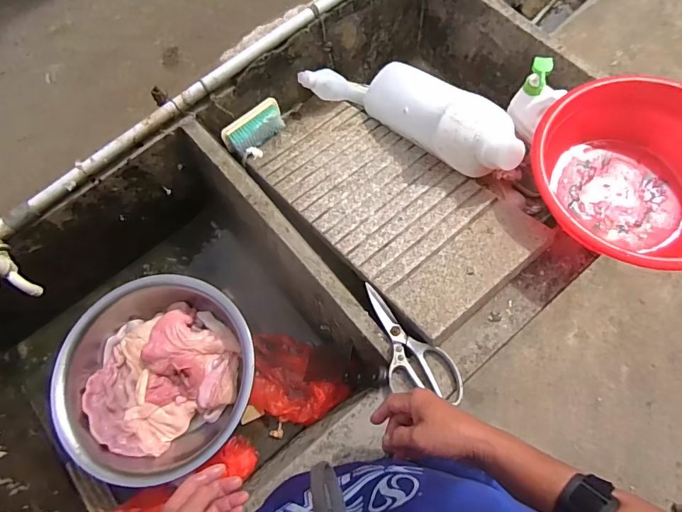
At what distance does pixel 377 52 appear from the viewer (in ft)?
3.190

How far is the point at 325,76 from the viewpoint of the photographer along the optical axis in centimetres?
86.1

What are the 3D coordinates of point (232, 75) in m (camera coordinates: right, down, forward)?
(-0.195, -0.326, 0.801)

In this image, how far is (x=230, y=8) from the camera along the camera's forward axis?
1.374 m

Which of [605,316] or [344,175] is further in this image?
[605,316]

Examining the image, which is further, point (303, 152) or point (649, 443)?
point (649, 443)

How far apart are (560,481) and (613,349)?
3.421 ft

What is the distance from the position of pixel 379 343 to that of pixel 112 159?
1.778 feet

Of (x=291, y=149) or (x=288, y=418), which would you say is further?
(x=291, y=149)

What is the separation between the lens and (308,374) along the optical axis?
32.42 inches

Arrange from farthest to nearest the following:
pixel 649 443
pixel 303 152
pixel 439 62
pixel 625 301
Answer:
pixel 625 301, pixel 649 443, pixel 439 62, pixel 303 152

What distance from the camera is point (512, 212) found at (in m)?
0.668

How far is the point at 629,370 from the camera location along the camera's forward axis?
122.9cm

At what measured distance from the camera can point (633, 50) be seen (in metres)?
1.563

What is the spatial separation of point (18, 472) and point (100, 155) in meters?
0.535

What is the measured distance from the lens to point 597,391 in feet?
3.954

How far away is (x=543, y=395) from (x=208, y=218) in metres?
0.968

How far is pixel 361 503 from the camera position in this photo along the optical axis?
0.309 metres

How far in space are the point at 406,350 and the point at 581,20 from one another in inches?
63.95

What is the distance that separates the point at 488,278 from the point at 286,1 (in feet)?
3.915

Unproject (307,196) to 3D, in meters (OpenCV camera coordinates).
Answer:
(-0.059, -0.104, 0.781)

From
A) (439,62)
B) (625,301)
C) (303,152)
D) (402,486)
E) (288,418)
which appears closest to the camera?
(402,486)

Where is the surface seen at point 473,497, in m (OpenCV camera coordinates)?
(0.082, 0.148, 0.272)
